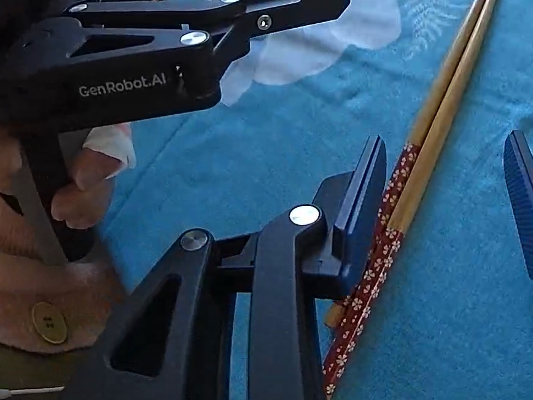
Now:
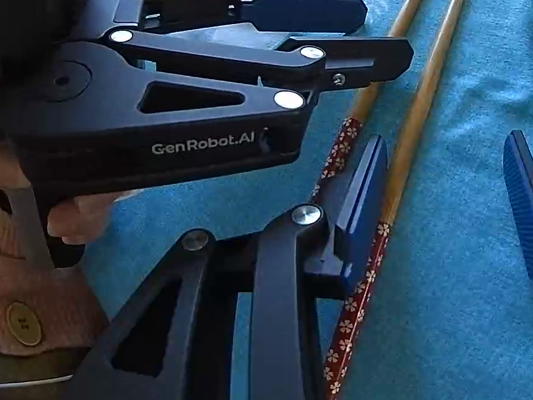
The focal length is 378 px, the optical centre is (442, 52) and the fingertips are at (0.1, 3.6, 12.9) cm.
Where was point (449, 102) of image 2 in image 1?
[504, 130]
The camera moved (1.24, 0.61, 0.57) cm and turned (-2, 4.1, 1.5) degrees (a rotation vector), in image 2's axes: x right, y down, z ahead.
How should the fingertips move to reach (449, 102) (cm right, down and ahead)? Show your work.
Same point in image 1: (504, 130)
Lens distortion: small
Without the rotation = (504, 130) rotated by (2, -4.1, -1.5) degrees = (478, 114)
Shift in x = 478 - 449 = 29 px
Pixels from centre = 478 - 442 = 36 px
Depth = (focal length * move right - pixels from centre * move ahead) / shift = (378 * 1.24 - 36 * 0.57) / 29 = (468.72 - 20.52) / 29 = 448.2 / 29 = 15.5 cm
Right of the camera = (x - centre x) * depth / focal length = (449 - 442) * 15.5 / 378 = 0.3 cm
Down from the camera = (y - centre y) * depth / focal length = (102 - 52) * 15.5 / 378 = 2.1 cm
Offset = (right, down, depth) - fingertips = (0.3, 2.1, 15.5) - (0.1, 3.6, 12.9) = (0.2, -1.5, 2.6) cm
Between the fingers? no
